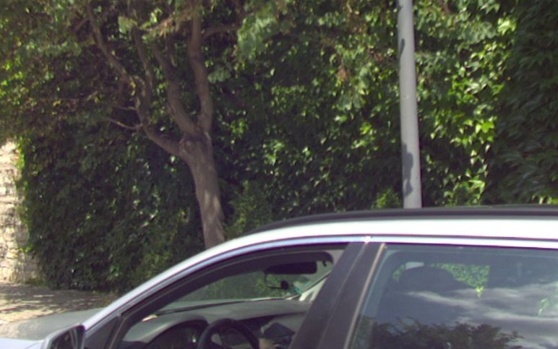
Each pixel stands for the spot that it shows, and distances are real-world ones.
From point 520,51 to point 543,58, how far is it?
343 millimetres

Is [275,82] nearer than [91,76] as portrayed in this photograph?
Yes

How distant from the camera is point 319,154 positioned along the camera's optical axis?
8607 millimetres

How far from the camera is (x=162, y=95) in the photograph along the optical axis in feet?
30.7

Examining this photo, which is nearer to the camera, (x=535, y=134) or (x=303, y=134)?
(x=535, y=134)

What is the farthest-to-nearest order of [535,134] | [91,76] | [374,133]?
[91,76] → [374,133] → [535,134]

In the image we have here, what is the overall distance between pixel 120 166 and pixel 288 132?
8.48 ft

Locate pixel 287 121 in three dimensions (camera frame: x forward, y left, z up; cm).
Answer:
(891, -9, 64)

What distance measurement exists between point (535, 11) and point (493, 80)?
74cm

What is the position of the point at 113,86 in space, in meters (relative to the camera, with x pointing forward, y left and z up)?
(10.53, 2.45, 1.26)

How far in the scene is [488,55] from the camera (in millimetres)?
7638

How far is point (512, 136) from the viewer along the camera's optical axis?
7343mm

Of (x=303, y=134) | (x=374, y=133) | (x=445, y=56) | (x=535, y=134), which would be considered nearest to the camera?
(x=445, y=56)

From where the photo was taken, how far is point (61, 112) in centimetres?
956

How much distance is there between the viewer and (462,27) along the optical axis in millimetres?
6754

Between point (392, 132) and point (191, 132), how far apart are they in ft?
7.23

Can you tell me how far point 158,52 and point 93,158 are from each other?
67.7 inches

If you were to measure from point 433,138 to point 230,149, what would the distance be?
269cm

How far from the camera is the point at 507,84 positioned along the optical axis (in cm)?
740

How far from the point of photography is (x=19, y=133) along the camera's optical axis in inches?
362

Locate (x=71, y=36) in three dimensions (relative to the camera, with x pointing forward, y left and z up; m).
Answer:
(8.49, 2.48, 1.60)

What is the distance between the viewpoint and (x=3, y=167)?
39.5ft
